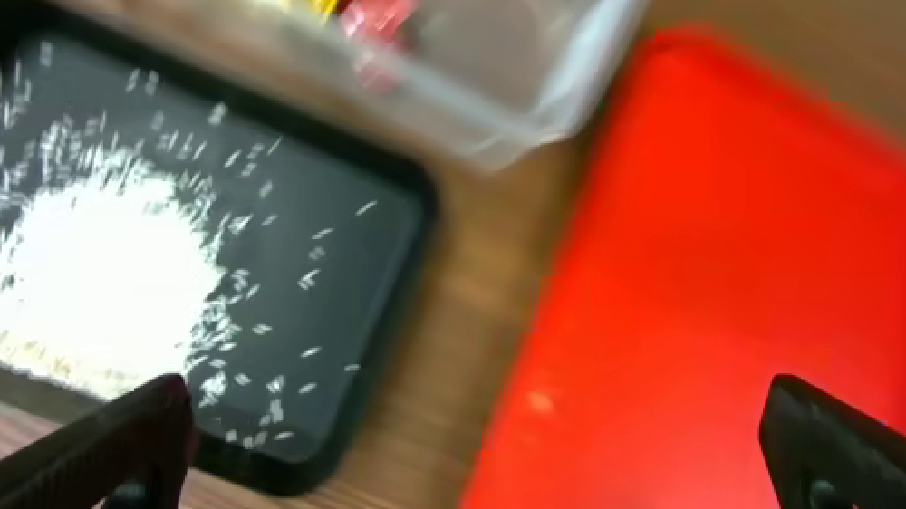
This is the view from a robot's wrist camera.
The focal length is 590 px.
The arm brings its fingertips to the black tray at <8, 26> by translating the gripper 26.8 centimeters left, 1.4 centimeters up and 26.5 centimeters forward.
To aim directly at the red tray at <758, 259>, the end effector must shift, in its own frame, down.
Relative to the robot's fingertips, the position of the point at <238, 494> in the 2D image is lower.
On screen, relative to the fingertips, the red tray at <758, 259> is higher.
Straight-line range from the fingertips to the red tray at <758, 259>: 37.8 centimeters.
